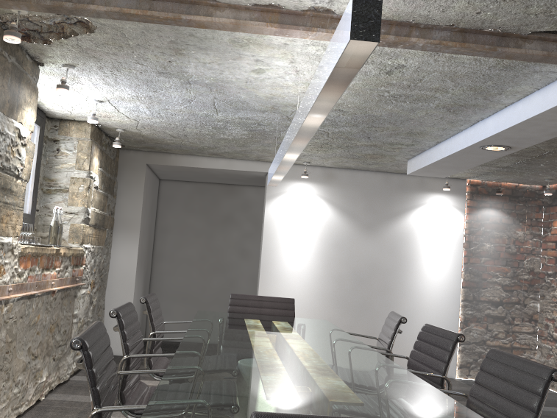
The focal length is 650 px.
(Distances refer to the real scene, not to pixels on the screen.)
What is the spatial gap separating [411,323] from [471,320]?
631mm

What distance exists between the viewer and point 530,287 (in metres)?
5.46

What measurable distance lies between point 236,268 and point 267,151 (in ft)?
7.75

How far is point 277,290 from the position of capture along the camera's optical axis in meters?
6.90

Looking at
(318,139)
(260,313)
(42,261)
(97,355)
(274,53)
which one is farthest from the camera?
(318,139)

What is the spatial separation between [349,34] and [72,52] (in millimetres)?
2452

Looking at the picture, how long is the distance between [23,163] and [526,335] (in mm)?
4149

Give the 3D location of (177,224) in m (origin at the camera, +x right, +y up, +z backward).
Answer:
(-1.27, -0.20, -8.23)

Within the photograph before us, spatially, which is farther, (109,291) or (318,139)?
(109,291)

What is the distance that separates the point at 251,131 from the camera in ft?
17.8

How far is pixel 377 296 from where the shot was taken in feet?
22.9

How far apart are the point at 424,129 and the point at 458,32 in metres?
2.03

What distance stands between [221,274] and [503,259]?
3.57m

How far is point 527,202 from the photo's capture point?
565 centimetres

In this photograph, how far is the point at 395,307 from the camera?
6.99 meters

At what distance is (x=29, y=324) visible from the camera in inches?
162

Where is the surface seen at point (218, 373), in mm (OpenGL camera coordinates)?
(-197, -544, -2156)

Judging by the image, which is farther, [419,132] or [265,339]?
[419,132]

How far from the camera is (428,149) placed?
18.4 feet

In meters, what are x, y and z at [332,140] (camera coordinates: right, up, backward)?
(0.46, 0.58, -5.56)

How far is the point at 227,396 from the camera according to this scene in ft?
5.95

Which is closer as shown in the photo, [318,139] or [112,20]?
[112,20]

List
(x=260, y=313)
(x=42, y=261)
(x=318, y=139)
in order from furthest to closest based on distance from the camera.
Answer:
(x=318, y=139) > (x=260, y=313) > (x=42, y=261)
